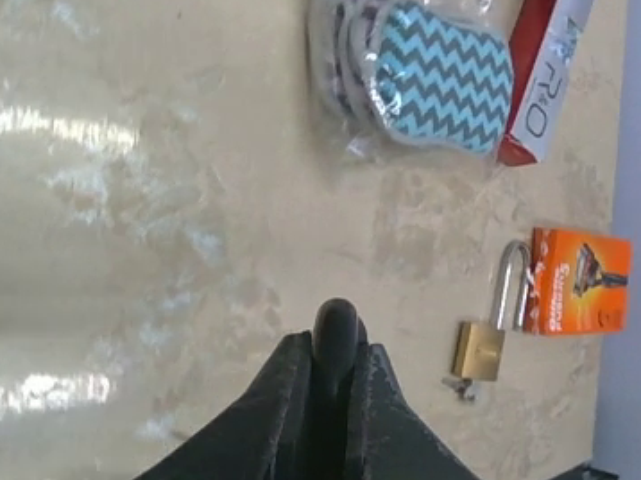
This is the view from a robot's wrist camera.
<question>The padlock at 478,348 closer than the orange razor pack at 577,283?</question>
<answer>Yes.</answer>
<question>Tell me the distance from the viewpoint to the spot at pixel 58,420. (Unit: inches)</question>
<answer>Approximately 13.6 inches.</answer>
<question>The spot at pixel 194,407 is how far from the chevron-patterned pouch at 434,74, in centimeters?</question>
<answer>Approximately 24.4 centimeters.</answer>
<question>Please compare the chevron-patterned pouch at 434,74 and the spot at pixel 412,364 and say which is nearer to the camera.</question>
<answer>The chevron-patterned pouch at 434,74.</answer>
